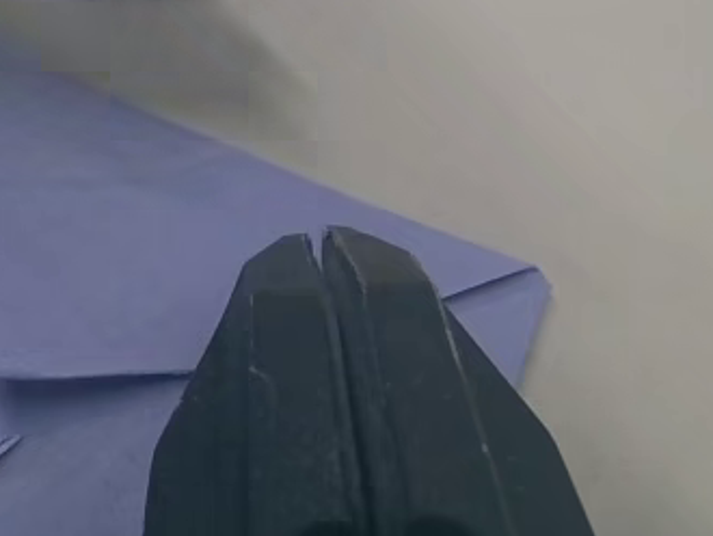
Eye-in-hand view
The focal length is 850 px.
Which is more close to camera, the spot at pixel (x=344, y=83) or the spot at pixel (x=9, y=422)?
The spot at pixel (x=9, y=422).
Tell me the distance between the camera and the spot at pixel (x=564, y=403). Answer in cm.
Roughly 10.8 centimeters.
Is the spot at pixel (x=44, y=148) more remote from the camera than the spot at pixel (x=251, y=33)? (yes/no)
No.
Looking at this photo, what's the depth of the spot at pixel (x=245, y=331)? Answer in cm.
Roughly 7.1 centimeters.
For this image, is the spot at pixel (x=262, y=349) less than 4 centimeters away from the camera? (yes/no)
No.
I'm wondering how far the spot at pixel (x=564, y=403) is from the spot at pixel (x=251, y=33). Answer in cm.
Roughly 7.3 centimeters.
